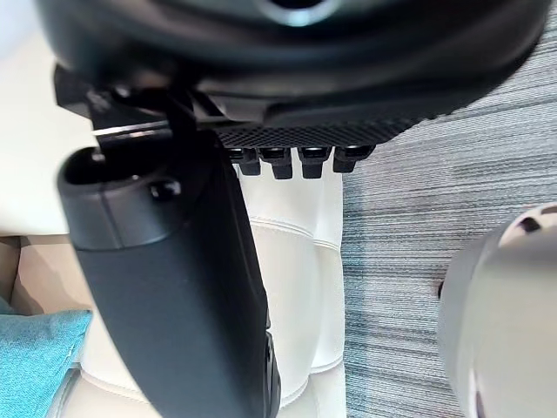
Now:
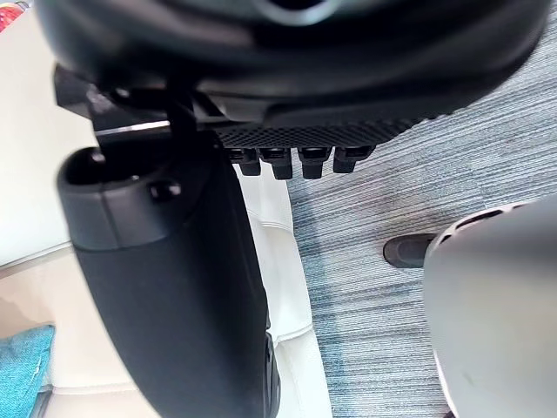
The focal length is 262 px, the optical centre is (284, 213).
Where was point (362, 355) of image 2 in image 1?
[388, 397]
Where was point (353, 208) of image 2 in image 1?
[412, 237]
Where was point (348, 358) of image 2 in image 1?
[372, 395]
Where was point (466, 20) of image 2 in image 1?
on the gripper
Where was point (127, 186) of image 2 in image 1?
on the gripper
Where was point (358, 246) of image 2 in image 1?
[409, 280]
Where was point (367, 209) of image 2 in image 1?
[429, 242]
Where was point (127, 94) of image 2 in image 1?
on the gripper
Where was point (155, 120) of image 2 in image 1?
moved
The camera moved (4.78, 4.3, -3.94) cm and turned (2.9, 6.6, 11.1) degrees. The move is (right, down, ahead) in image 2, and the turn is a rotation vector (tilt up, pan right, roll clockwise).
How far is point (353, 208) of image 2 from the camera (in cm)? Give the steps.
Same point in image 1: (412, 237)
Lens distortion: small
Without the rotation = (412, 237) rotated by (-2.9, -6.6, -11.1) degrees = (380, 228)
Parallax in x = 380 − 353 = 27 px
Pixels from centre = 380 − 284 = 96 px
Depth = (focal length × move right − pixels from centre × move ahead) ÷ parallax = (262 × 4.78 − 96 × (-3.94)) ÷ 27 = (1252.36 − (-378.24)) ÷ 27 = 1630.6 ÷ 27 = 60.4 cm
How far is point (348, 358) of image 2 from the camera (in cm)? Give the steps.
Same point in image 1: (372, 395)
Lens distortion: small
Without the rotation = (372, 395) rotated by (-2.9, -6.6, -11.1) degrees = (376, 390)
Parallax in y = 390 − 358 = 32 px
Pixels from centre = 390 − 213 = 177 px
Depth = (focal length × move down − pixels from centre × move ahead) ÷ parallax = (262 × 4.3 − 177 × (-3.94)) ÷ 32 = (1126.6 − (-697.38)) ÷ 32 = 1823.98 ÷ 32 = 57.0 cm
